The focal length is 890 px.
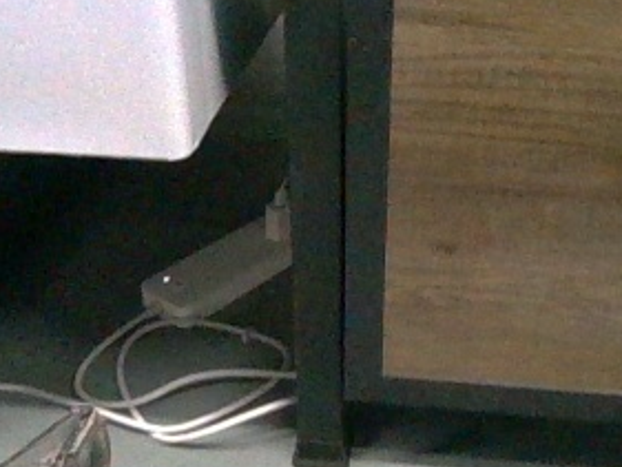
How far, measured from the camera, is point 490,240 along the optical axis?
0.626 meters

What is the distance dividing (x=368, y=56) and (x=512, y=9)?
95 mm

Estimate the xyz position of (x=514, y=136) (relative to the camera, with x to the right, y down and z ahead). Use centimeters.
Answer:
(13.5, -6.4, 57.8)

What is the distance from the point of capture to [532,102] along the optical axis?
56.4 centimetres

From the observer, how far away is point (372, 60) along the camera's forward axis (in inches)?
22.42

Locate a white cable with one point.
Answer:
(169,392)

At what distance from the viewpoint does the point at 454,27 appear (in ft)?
1.800

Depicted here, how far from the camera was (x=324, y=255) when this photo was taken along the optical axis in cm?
66.9

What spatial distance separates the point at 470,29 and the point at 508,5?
2.7cm

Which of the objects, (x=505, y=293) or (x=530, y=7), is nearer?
(x=530, y=7)

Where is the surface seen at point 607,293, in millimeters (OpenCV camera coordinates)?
(217, 44, 631)

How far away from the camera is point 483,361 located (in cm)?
69.3

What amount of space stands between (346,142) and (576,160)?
6.11 inches

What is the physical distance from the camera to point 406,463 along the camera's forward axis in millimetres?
766

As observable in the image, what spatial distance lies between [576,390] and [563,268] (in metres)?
0.122

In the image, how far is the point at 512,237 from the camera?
2.036 ft
